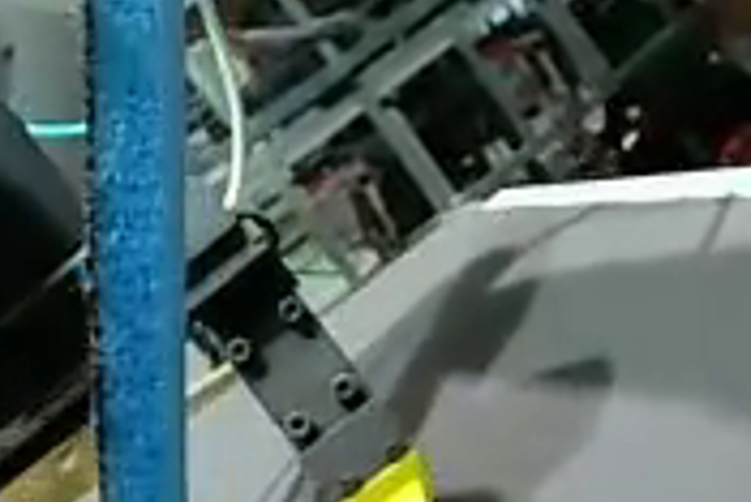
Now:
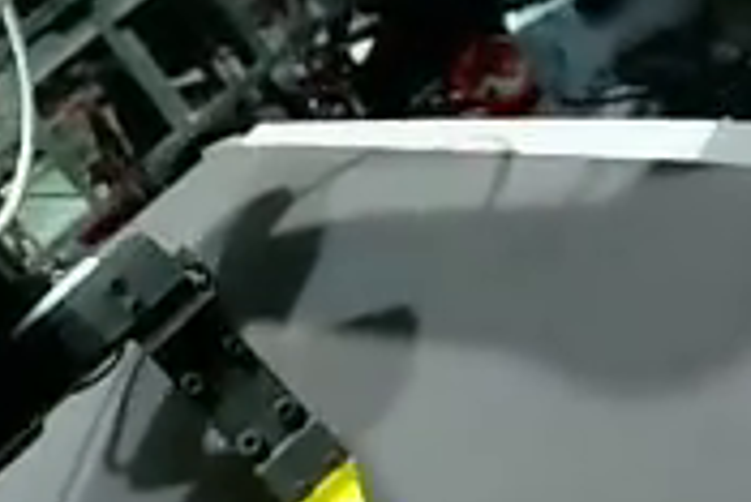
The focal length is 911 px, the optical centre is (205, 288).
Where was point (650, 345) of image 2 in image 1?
out of view
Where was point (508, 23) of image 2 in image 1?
out of view
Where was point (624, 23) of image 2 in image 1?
out of view
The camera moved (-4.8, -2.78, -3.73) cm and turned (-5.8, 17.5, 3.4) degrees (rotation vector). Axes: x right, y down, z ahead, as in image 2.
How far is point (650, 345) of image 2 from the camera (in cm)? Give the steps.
Match in image 1: out of view, so can't triangulate
Depth by eye ≈ 33.2 cm
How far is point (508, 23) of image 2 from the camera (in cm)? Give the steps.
Match in image 1: out of view, so can't triangulate
Depth by eye ≈ 274.9 cm
